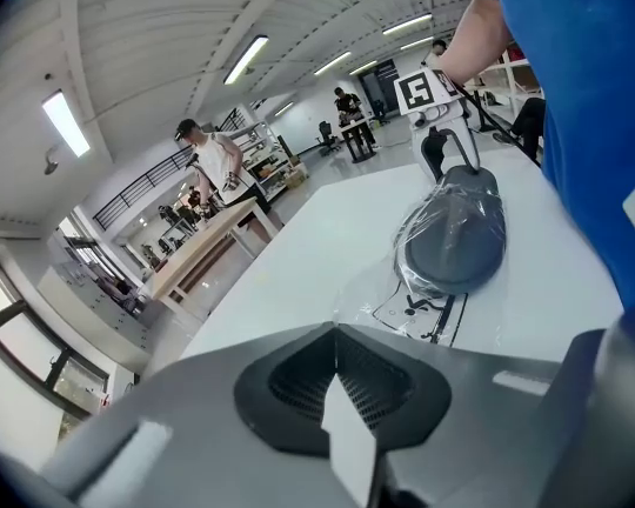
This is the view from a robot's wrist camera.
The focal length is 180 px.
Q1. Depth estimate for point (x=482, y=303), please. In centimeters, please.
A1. 13

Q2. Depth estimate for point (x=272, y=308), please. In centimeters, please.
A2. 28

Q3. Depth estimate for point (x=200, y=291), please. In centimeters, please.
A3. 259

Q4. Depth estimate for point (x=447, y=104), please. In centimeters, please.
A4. 18

